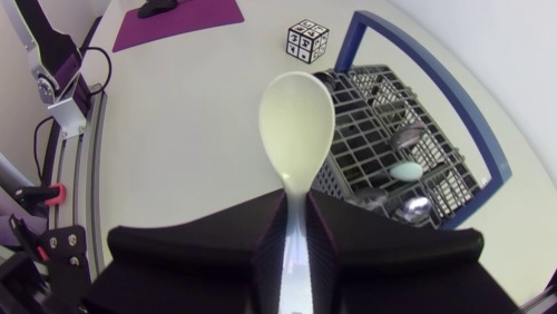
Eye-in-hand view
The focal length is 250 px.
1. Could you tell me how far apart the white spoon at 296,134 and point 251,1 really are? Tell me briefly.
The white spoon at 296,134 and point 251,1 are 68.8 cm apart.
2. Could you tell me how far apart point 176,190 and point 115,18 really are? Tell me briefly.
Point 176,190 and point 115,18 are 65.3 cm apart.
3. Could you tell me how far apart point 508,41 and point 426,26 really are? Tell me briefly.
Point 508,41 and point 426,26 are 29.8 cm apart.
4. Could you tell me how far apart point 492,221 and point 462,20 really are? Tell me briefly.
Point 492,221 and point 462,20 are 54.7 cm apart.
5. Which sits further from the lens, point 251,1 or the white spoon at 296,134? Use a full sentence.
Of the white spoon at 296,134 and point 251,1, the more remote from the camera is point 251,1.
